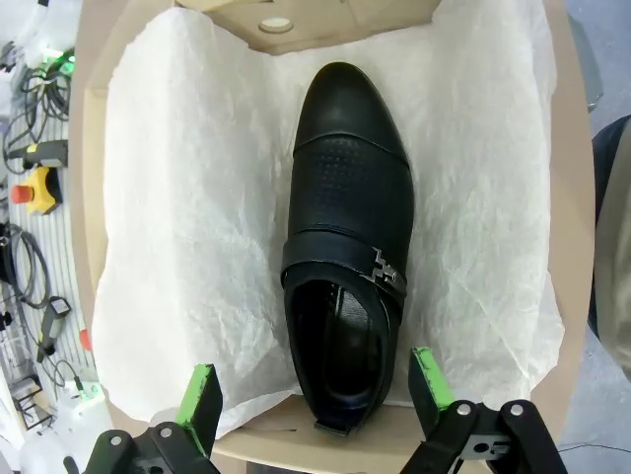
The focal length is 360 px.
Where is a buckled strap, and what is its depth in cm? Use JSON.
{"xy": [312, 246], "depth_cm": 22.2}
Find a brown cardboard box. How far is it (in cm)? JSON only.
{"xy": [281, 438], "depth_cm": 24.6}
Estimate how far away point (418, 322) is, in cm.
26.3
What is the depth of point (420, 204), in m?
0.282
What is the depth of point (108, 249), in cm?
34.8
